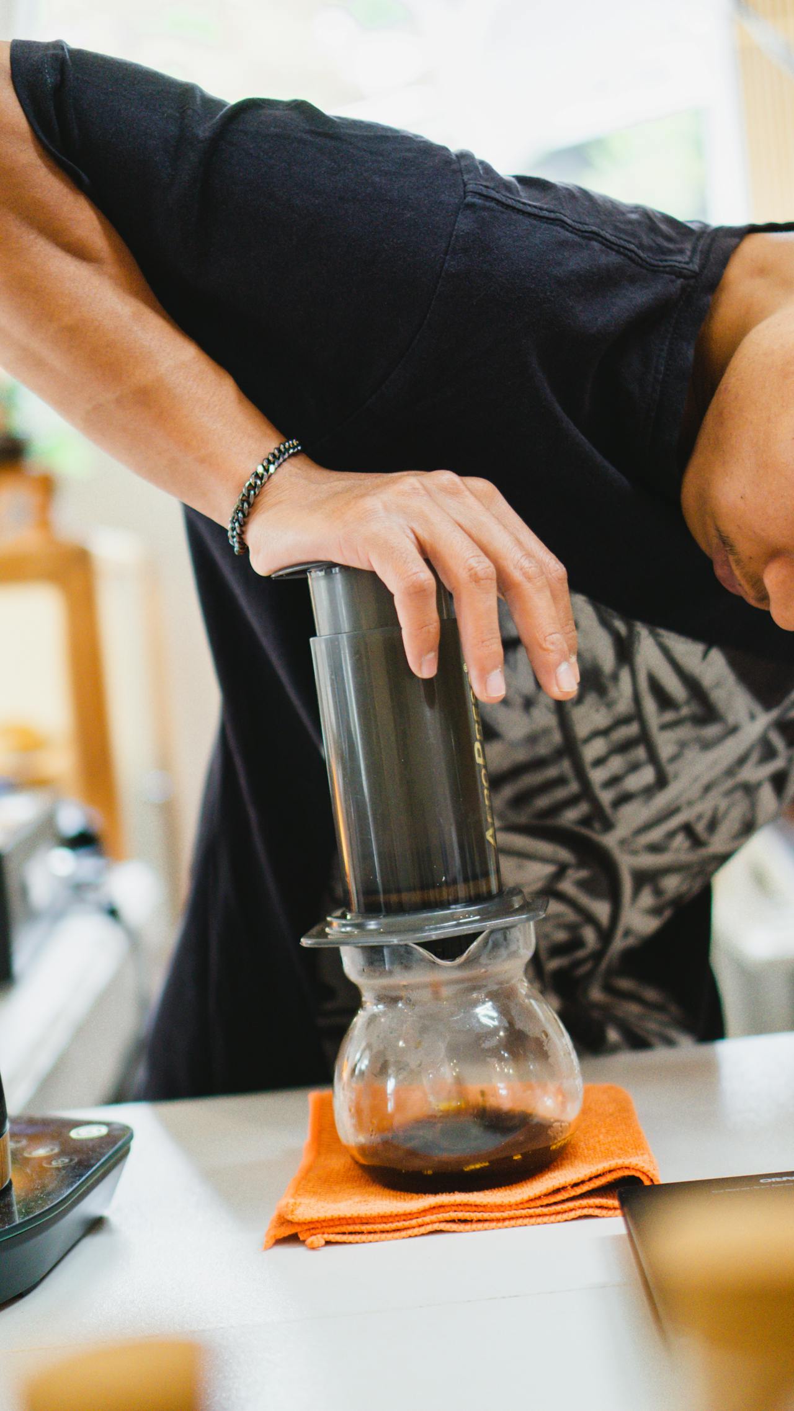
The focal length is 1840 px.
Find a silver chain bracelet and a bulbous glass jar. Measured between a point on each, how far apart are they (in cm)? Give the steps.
Silver chain bracelet: at (255, 489), depth ≈ 86.8 cm
Bulbous glass jar: at (453, 1065), depth ≈ 80.2 cm
Offset in the image plane ≈ 27.4 cm
Depth offset = 86.8 − 80.2 = 6.6 cm
Distance = √(offset in the image plane² + depth offset²) = √(27.4² + 6.6²) = 28.2 cm
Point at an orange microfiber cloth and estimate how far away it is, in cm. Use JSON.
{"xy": [406, 1214], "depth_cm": 78.9}
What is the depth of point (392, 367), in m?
0.905
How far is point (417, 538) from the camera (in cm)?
79.1
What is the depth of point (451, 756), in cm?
78.9
